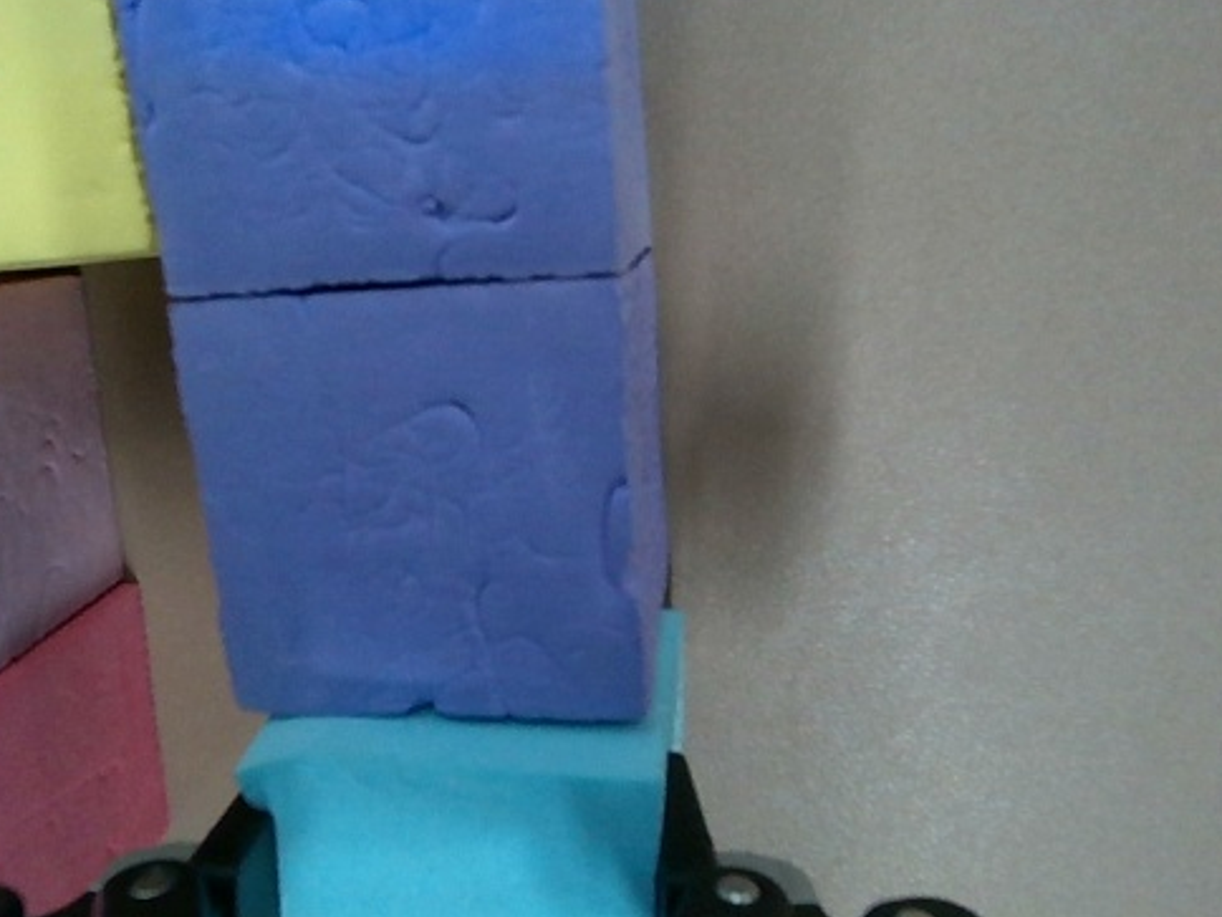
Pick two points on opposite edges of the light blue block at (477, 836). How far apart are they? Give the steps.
Real span ≈ 5.2 cm
Endpoints: (278, 836), (657, 836)
Span in pixels = 657 − 278 = 379 px
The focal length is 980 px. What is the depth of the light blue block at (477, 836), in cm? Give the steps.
Depth = focal length × real span / span in pixels = 980 × 5.2 / 379 = 13.4 cm
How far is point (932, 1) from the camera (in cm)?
15.1
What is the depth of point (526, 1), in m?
0.108
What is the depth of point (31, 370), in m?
0.169
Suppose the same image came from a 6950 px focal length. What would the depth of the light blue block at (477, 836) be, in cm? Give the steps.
Depth = focal length × real span / span in pixels = 6950 × 5.2 / 379 = 95.4 cm
